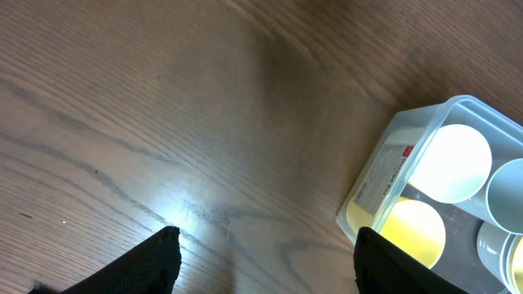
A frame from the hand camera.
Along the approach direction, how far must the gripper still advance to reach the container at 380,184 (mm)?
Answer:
156
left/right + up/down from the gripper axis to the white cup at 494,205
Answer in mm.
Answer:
right: 233 and down: 97
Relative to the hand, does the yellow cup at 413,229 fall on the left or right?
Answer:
right
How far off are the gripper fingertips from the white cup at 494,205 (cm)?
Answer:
29.0
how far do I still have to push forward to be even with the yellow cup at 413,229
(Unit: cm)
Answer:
12.4
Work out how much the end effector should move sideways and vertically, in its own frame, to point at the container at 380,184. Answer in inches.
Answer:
right: 4.7 and down: 3.2
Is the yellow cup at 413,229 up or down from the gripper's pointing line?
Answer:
down
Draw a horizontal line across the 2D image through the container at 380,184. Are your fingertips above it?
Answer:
no
